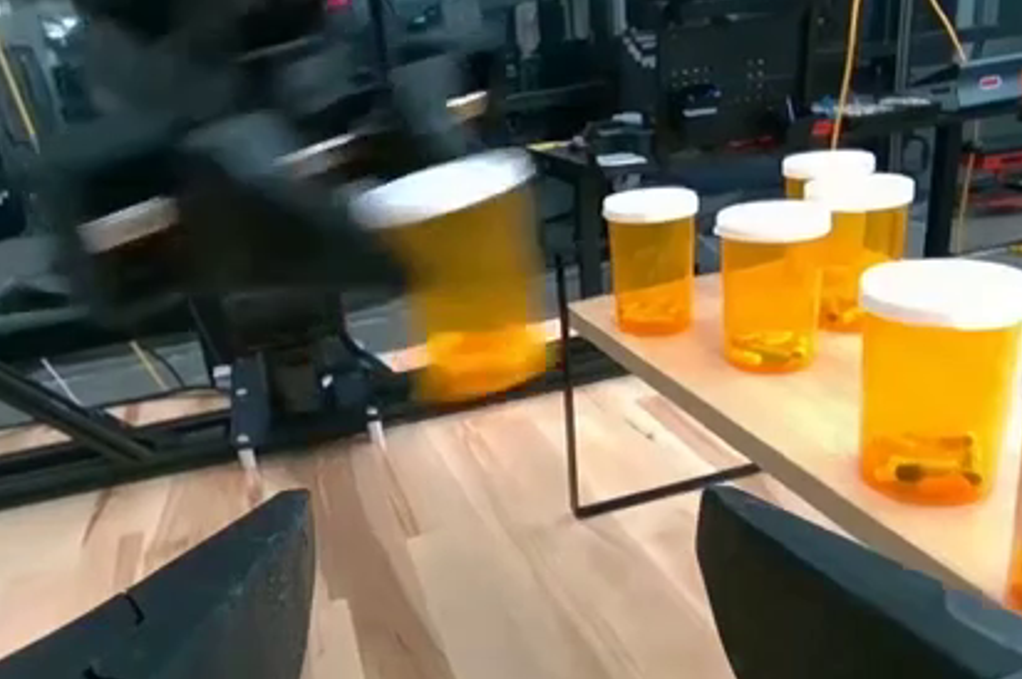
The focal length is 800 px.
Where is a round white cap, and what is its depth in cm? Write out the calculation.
Position in the image: (661, 204)
Opposite edges: (604, 204), (698, 204)
Size in pixels = 698 - 604 = 94 px
Real size: about 4.6 cm
Depth = focal length * real size / size in pixels = 800 * 4.6 / 94 = 39.1 cm
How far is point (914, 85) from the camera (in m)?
2.749
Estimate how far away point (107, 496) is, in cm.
63.3
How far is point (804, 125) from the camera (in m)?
2.300
